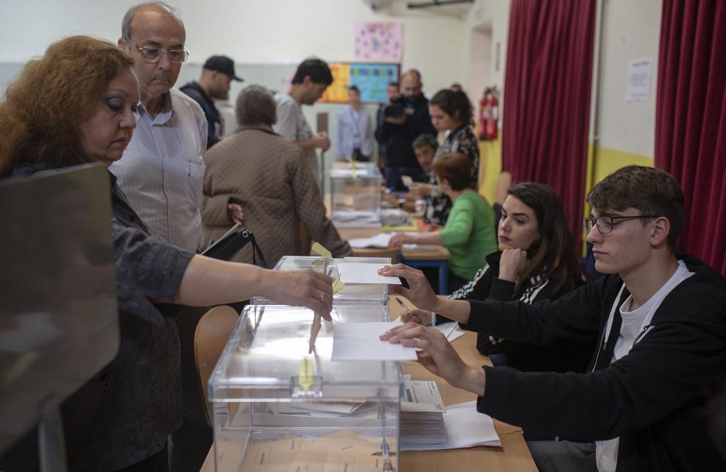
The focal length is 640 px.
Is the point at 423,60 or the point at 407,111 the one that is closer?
the point at 407,111

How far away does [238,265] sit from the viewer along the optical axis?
43.0 inches

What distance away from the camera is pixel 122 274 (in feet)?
3.51

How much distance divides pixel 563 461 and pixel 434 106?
2.97 metres

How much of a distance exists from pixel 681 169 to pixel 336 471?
2.00 metres

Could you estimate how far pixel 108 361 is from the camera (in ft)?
2.86

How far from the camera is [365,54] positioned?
8.71 metres

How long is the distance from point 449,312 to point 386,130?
5411 mm

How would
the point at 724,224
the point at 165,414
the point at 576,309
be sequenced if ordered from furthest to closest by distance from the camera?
the point at 724,224
the point at 576,309
the point at 165,414

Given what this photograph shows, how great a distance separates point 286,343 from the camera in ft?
4.01

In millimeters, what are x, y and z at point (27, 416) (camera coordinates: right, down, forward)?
(-384, 207, 737)

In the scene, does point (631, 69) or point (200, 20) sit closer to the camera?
point (631, 69)

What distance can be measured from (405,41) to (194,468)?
7708 mm

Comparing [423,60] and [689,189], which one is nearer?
[689,189]

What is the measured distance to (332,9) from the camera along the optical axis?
28.3 ft

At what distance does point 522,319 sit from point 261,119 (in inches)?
68.1

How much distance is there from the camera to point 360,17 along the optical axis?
863 centimetres

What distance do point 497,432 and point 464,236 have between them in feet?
6.23

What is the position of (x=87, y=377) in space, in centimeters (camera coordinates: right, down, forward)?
(-35, 18, 83)

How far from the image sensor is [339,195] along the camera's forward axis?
4242 mm

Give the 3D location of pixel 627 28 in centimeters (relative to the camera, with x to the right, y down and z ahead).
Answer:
(142, -111, 345)

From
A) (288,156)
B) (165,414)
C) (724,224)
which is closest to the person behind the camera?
(165,414)

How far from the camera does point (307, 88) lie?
3.93 m
